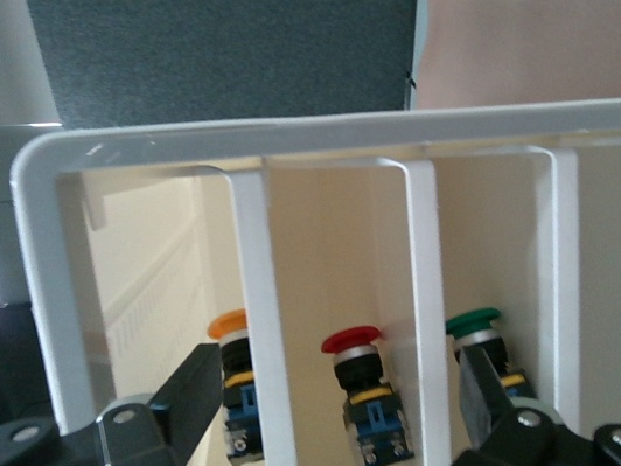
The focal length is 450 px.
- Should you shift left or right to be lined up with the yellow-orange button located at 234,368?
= left
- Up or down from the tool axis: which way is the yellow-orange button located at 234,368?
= down
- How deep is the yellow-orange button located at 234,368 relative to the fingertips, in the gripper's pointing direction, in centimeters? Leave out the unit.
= 9.3
